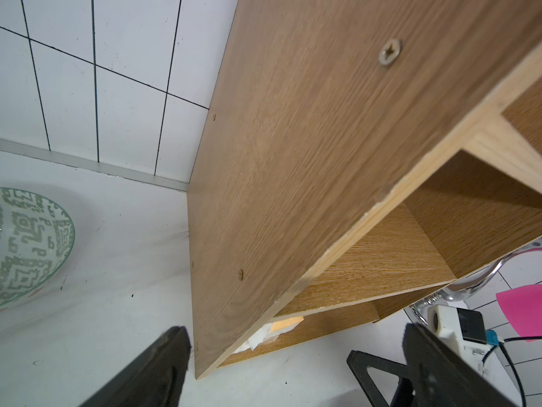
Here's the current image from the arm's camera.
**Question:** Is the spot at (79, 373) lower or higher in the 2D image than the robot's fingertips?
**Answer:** In the 2D image, the spot at (79, 373) appears lower than the robot's fingertips.

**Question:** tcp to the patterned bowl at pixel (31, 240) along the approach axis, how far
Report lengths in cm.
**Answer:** Around 13.4 cm forward.

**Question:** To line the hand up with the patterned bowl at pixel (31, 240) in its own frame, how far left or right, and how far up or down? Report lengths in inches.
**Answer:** Shift 10.6 in to the left and 2.0 in down.

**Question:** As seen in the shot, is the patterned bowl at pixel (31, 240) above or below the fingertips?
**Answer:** In the shot, the patterned bowl at pixel (31, 240) is above the fingertips.

